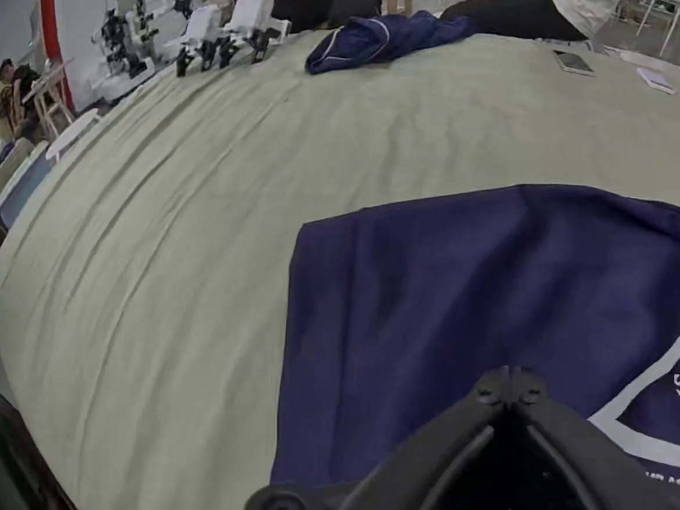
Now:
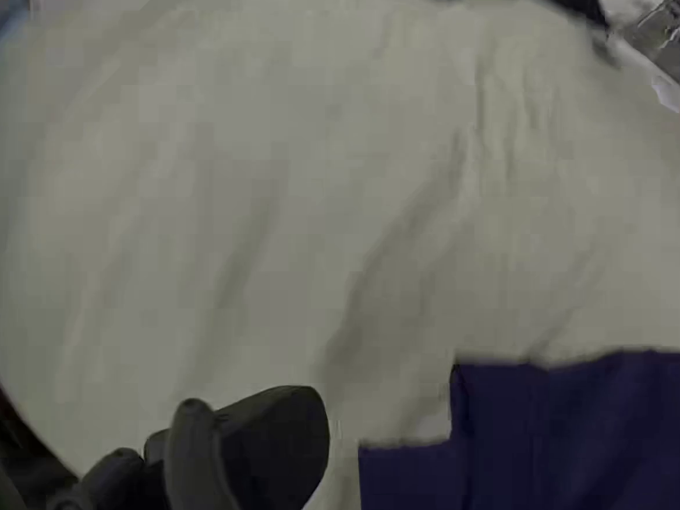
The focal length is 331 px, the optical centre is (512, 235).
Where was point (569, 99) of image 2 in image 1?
[519, 117]
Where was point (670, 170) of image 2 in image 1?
[674, 153]
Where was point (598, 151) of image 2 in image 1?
[560, 159]
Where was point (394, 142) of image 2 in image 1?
[295, 222]
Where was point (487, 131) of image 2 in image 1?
[400, 182]
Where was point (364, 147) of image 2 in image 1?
[267, 234]
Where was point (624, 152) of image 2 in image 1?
[601, 150]
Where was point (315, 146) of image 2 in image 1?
[228, 245]
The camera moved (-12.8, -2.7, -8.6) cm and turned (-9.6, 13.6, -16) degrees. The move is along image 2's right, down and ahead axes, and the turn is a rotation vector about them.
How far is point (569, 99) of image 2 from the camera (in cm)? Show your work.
Match in image 1: (519, 117)
Lens distortion: too large to triangulate
Depth ≈ 50.8 cm
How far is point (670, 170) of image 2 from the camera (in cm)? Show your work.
Match in image 1: (674, 153)
Lens distortion: too large to triangulate
Depth ≈ 59.9 cm
